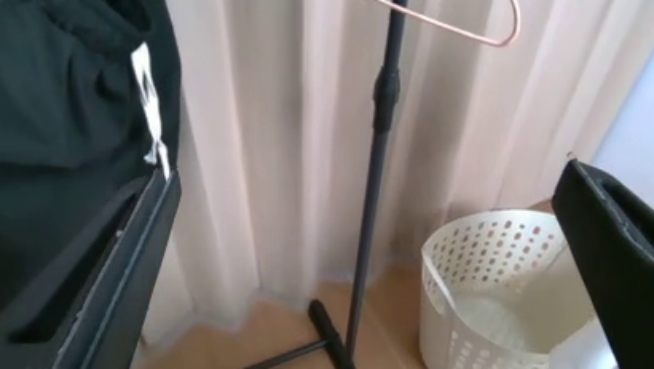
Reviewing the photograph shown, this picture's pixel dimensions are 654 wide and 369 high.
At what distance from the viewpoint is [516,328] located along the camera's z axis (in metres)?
1.365

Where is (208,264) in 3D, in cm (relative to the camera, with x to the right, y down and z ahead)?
(-26.7, 17.9, 116.3)

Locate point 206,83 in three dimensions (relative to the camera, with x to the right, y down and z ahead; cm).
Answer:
(-20.4, -16.9, 88.7)

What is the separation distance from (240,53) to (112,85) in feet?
1.452

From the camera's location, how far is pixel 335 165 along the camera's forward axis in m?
1.212

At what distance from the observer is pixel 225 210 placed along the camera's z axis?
1086mm

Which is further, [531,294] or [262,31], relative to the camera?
[531,294]

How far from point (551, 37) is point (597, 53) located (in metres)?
0.184

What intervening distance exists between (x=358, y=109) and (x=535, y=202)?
84.4 centimetres

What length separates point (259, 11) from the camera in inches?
33.40

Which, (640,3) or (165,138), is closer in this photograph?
(165,138)

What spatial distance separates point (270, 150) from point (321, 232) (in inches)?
14.99

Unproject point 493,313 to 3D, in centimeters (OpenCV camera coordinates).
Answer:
(44.9, 35.0, 139.9)

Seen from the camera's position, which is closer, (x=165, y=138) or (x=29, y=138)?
(x=29, y=138)

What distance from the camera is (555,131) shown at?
140.7 centimetres

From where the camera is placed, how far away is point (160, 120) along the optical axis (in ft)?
1.933

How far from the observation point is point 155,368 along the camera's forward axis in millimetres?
1265

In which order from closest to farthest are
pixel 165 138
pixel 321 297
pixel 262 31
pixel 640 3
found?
1. pixel 165 138
2. pixel 262 31
3. pixel 640 3
4. pixel 321 297

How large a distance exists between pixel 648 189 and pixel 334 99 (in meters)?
1.004

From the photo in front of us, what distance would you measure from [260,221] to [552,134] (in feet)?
2.692

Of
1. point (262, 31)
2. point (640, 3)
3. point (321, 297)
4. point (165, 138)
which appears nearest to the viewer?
point (165, 138)

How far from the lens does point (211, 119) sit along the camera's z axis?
0.934 m

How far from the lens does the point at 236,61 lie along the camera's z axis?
0.923m
